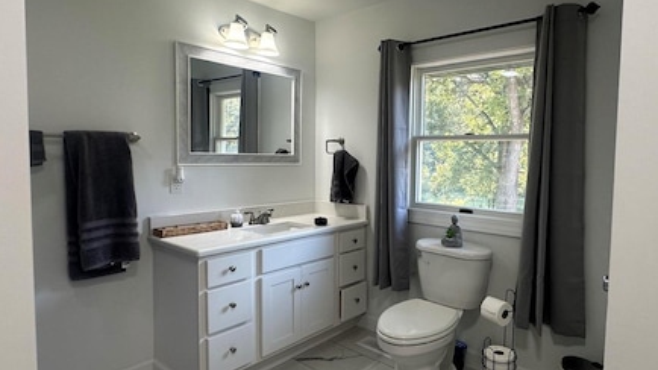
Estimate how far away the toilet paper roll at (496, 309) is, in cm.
201.4
